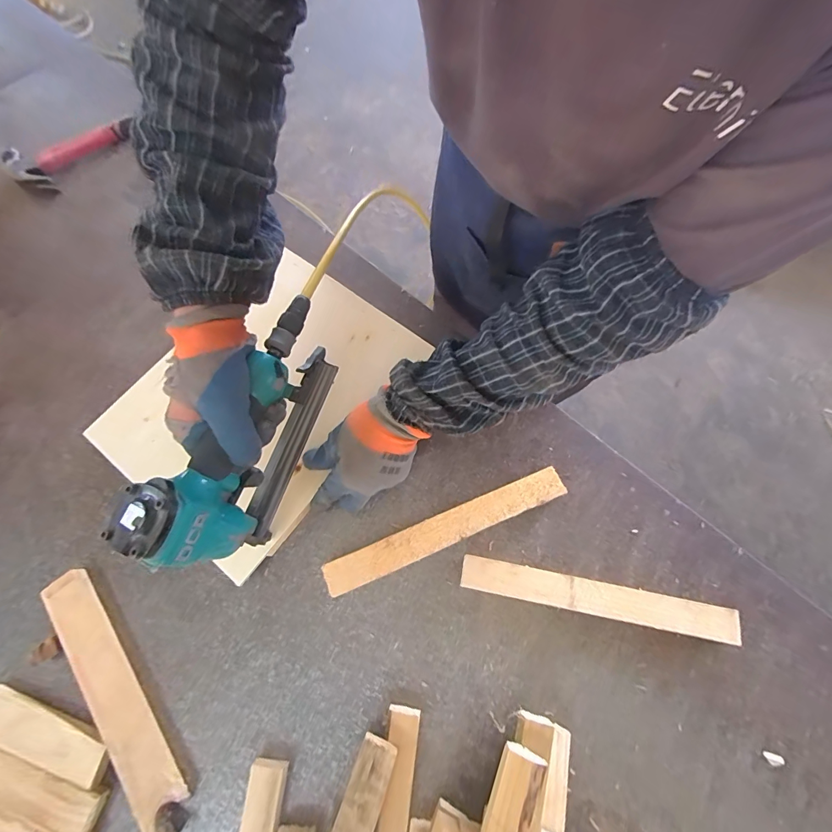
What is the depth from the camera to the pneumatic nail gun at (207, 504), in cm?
38.2
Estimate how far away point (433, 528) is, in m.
0.440
